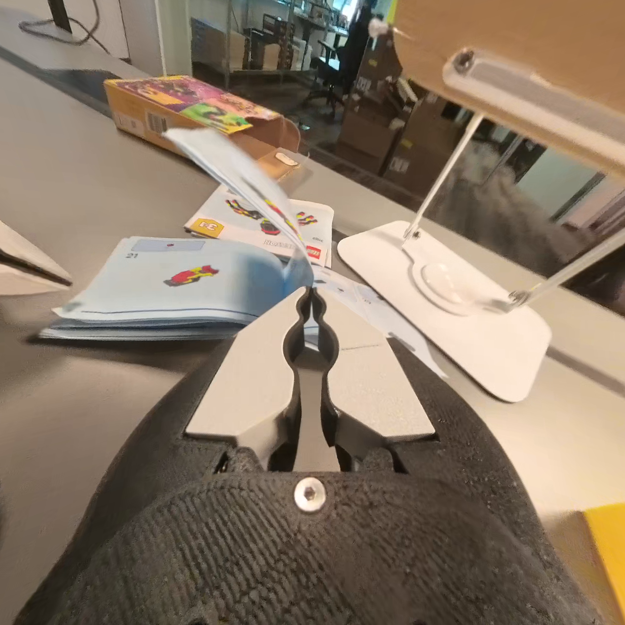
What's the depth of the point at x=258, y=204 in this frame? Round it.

13 cm.

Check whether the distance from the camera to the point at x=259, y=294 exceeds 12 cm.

Yes.

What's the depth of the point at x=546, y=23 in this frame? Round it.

16 cm.

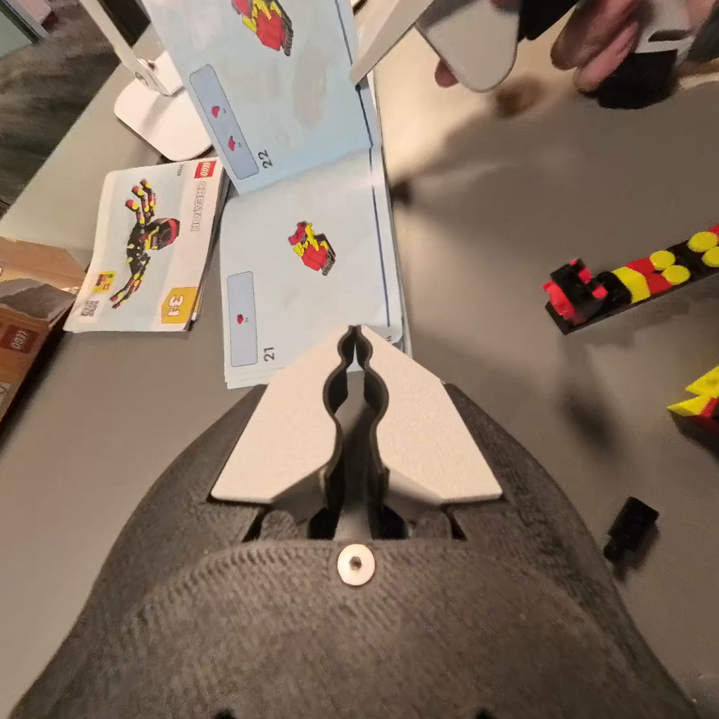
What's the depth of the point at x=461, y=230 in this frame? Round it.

16 cm.

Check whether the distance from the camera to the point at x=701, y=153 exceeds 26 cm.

No.

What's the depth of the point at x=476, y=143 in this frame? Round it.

18 cm.

